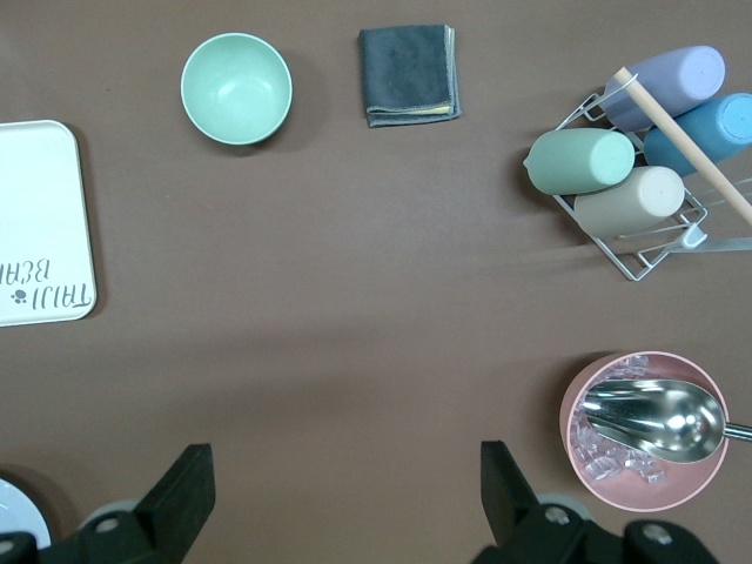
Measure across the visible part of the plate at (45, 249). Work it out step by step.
Real span: about 26.8 cm
Edges: (48, 120), (48, 321)
Span in pixels = 321 - 120 = 201 px
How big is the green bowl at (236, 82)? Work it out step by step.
Real span: about 13.1 cm
Edges: (236, 33), (236, 143)
Span in pixels = 143 - 33 = 110 px
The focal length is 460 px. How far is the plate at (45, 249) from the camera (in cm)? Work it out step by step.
Distance = focal length * real span / span in pixels = 460 * 26.8 / 201 = 61.3 cm
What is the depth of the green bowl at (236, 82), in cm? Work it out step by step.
Distance = focal length * real span / span in pixels = 460 * 13.1 / 110 = 54.8 cm
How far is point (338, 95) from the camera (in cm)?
60.0
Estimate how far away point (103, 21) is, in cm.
59.2
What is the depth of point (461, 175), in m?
0.607
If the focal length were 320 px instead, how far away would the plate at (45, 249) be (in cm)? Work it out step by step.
Distance = focal length * real span / span in pixels = 320 * 26.8 / 201 = 42.7 cm
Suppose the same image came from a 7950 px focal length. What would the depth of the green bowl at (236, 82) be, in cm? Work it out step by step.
Distance = focal length * real span / span in pixels = 7950 * 13.1 / 110 = 946.8 cm
